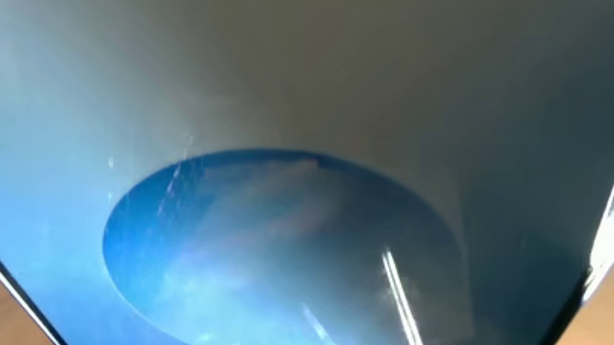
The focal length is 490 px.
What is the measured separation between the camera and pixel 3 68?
5.3cm

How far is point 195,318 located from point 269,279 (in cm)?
1.5

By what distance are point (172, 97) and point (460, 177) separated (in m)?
0.034

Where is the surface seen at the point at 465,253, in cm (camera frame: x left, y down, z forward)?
(-2.0, 1.0, 6.2)

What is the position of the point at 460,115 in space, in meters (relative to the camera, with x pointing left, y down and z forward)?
(-0.016, -0.006, 0.053)

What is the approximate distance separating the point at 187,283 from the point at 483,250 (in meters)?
0.040

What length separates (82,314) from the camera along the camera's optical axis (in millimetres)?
73

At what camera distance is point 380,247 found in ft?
0.204

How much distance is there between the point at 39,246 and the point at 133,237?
1.4 centimetres

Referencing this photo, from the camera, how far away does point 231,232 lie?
2.49 inches

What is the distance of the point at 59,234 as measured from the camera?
0.213 ft

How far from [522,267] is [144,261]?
50 millimetres

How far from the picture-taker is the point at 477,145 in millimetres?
54

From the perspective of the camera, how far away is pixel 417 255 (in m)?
0.062

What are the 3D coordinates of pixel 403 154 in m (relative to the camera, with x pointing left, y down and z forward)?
(-0.011, -0.002, 0.056)

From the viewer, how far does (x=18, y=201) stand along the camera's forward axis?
0.205 feet

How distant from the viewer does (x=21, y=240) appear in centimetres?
6.5

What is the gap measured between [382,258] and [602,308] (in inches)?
37.04
